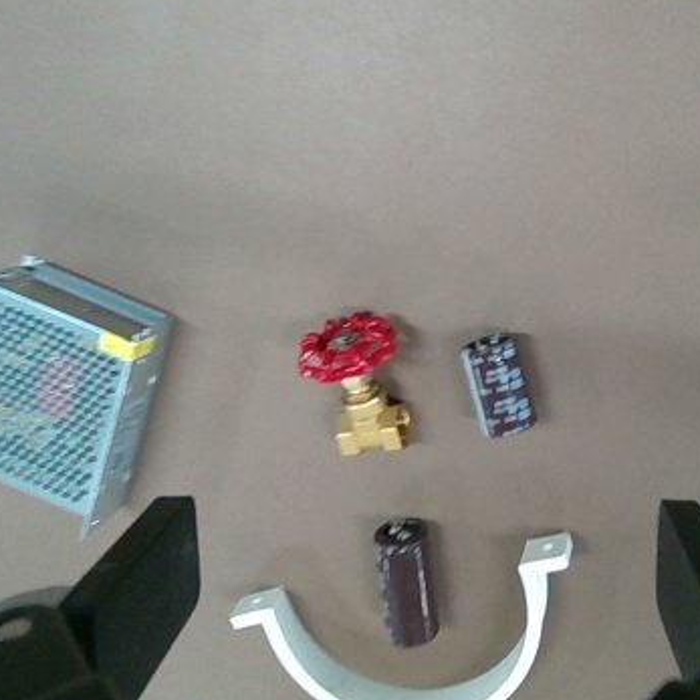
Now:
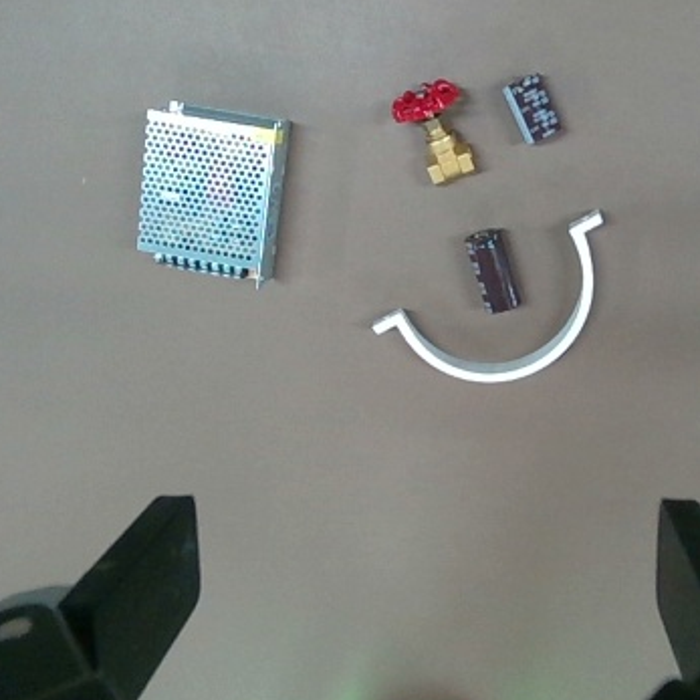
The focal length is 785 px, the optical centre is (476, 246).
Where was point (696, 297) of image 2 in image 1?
hidden
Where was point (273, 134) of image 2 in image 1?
[131, 347]
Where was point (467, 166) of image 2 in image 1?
[392, 443]
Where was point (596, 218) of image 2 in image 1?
[561, 555]
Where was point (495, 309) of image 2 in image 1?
[398, 641]
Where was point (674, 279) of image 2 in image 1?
[658, 645]
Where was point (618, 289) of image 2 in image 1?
[577, 638]
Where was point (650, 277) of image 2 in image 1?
[625, 633]
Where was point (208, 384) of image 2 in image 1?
hidden
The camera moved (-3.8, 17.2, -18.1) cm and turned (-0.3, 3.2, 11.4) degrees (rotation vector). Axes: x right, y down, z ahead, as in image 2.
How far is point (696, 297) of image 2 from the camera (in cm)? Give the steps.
Same point in image 1: hidden, so can't triangulate
Depth ≈ 62.3 cm
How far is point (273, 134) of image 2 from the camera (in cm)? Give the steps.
Same point in image 1: (131, 347)
Lens distortion: small
With the camera's turn undone = (131, 347) rotated by (0.3, -3.2, -11.4) degrees = (105, 418)
Disparity in y = 418 − 134 = 284 px
Pixels from centre = 418 − 246 = 172 px
Depth = (focal length × move down − pixels from centre × move ahead) ÷ disparity = (785 × 17.2 − 172 × (-18.1)) ÷ 284 = (13502 − (-3113.2)) ÷ 284 = 16615.2 ÷ 284 = 58.5 cm
